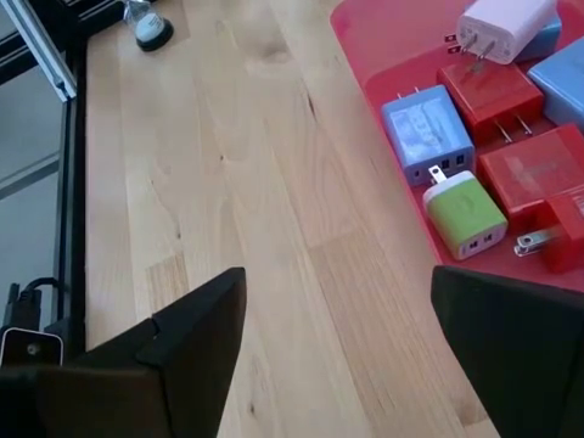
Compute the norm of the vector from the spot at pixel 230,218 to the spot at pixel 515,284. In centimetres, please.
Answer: ~24.9 centimeters
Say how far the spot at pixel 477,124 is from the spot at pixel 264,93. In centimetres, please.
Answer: ~19.3 centimeters
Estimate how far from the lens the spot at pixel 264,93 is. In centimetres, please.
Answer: ~36.3 centimeters
